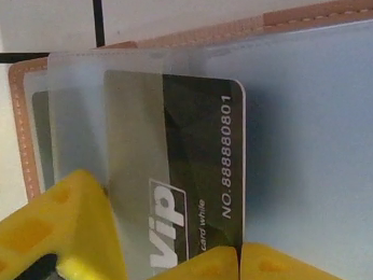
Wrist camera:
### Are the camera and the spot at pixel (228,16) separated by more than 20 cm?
No.

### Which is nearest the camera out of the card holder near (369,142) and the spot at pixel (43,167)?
The card holder near (369,142).

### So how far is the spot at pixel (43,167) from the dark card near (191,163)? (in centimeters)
About 7.9 cm.

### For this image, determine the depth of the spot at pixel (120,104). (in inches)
About 4.6 in.

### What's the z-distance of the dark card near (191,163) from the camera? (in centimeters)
About 9.9 cm.

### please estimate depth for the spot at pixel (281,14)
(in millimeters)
About 95 mm.

